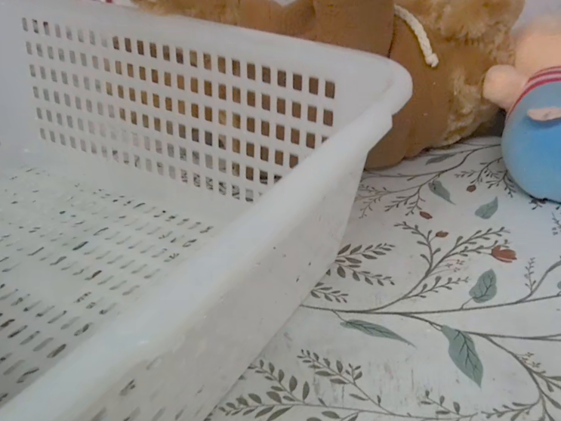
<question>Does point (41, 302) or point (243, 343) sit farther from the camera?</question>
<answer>point (41, 302)</answer>
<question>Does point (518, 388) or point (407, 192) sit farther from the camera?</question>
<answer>point (407, 192)</answer>
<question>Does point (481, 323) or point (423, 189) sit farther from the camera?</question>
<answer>point (423, 189)</answer>
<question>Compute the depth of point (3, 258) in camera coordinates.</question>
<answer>approx. 345 mm</answer>
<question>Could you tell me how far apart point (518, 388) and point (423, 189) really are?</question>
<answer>approx. 180 mm</answer>
